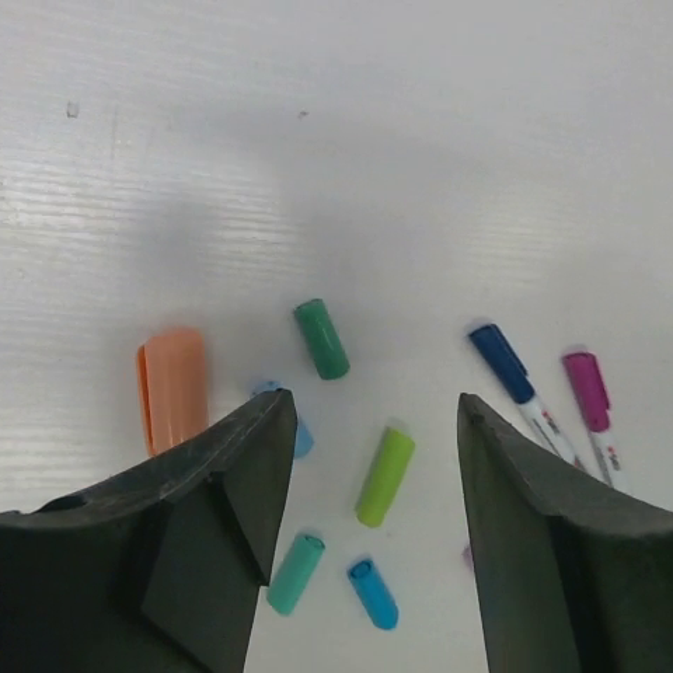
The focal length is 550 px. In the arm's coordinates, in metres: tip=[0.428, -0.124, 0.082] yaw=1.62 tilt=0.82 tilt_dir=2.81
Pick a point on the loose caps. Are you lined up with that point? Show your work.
Loose caps: pixel (321, 340)
Spot straight below the gripper: (318, 360)
Offset right in the image ~ 0.001 m
Offset up in the image ~ 0.008 m
Image right, in the arm's axes = (cos(yaw), sin(yaw)) = (cos(1.62), sin(1.62)) = (-0.049, 0.999)
Image up, in the arm's axes = (-sin(yaw), cos(yaw)) = (-0.999, -0.049)
Move = offset right * image right + offset up * image up = 0.001 * (-0.049, 0.999) + 0.008 * (-0.999, -0.049) = (-0.008, 0.001) m
New position = tip + move = (0.428, -0.124) + (-0.008, 0.001) = (0.420, -0.123) m
Distance to move = sqrt((-0.008)**2 + 0.001**2) = 0.008 m
Lined up (within 0.02 m)? 0.008 < 0.02, so yes
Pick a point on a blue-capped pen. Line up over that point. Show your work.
Blue-capped pen: pixel (502, 363)
Spot straight below the gripper: (318, 360)
Offset right in the image ~ 0.081 m
Offset up in the image ~ -0.006 m
Image right, in the arm's axes = (cos(yaw), sin(yaw)) = (cos(1.62), sin(1.62)) = (-0.049, 0.999)
Image up, in the arm's axes = (-sin(yaw), cos(yaw)) = (-0.999, -0.049)
Move = offset right * image right + offset up * image up = 0.081 * (-0.049, 0.999) + (-0.006) * (-0.999, -0.049) = (0.002, 0.081) m
New position = tip + move = (0.428, -0.124) + (0.002, 0.081) = (0.430, -0.043) m
Distance to move = sqrt(0.002**2 + 0.081**2) = 0.081 m
Already lined up (within 0.02 m)? 0.081 >= 0.02, so no
